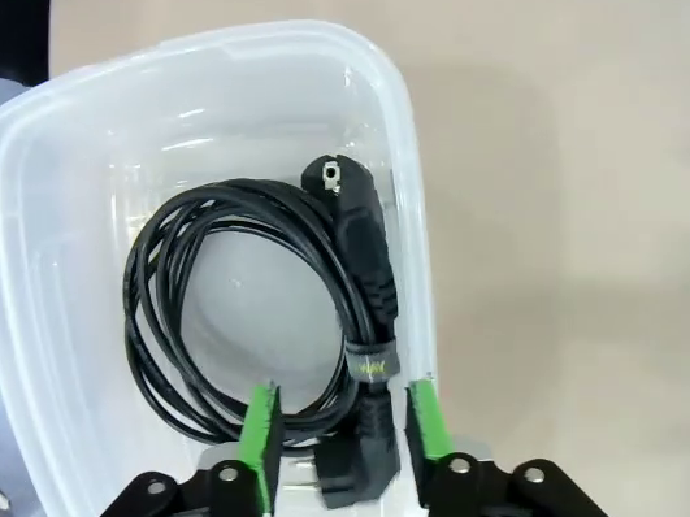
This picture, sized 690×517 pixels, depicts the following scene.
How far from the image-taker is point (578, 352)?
0.27 metres

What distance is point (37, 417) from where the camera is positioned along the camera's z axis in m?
0.21

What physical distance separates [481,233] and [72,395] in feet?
0.85

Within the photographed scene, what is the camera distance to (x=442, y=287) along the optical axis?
270mm

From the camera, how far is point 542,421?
274 millimetres

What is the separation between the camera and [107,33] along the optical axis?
0.27m

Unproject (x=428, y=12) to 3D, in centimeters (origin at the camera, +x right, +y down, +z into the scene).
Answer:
(4.8, -14.4, 24.6)

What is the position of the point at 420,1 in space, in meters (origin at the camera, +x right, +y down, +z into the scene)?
(0.044, -0.151, 0.246)

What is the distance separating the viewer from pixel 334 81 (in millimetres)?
179

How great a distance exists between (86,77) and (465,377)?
25.7 centimetres

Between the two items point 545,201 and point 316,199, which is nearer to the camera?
point 316,199

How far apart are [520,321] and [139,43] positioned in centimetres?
30.0

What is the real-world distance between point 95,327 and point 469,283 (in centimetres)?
23.0

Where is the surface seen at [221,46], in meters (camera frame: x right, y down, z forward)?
(-0.044, -0.076, 0.153)

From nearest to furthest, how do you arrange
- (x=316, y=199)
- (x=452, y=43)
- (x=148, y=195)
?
(x=316, y=199), (x=452, y=43), (x=148, y=195)

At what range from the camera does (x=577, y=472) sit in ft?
0.90

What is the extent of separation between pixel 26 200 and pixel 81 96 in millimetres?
77

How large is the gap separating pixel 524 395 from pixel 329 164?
185mm

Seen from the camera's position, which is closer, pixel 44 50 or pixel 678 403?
pixel 678 403

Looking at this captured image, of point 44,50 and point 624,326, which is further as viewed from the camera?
point 44,50

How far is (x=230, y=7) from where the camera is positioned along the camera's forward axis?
259mm

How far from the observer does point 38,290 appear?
0.22m

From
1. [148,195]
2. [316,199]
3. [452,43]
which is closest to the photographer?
[316,199]
